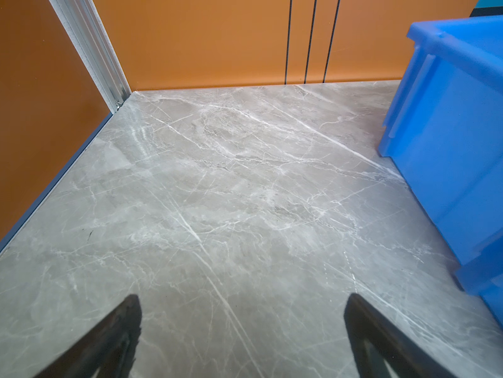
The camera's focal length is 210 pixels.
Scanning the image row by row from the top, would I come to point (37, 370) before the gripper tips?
No
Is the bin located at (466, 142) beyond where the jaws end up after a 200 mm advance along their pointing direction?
No
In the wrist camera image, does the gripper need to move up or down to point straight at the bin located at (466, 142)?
Up
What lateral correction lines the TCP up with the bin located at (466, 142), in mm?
Right by 158 mm
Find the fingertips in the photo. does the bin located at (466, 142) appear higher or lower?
Higher
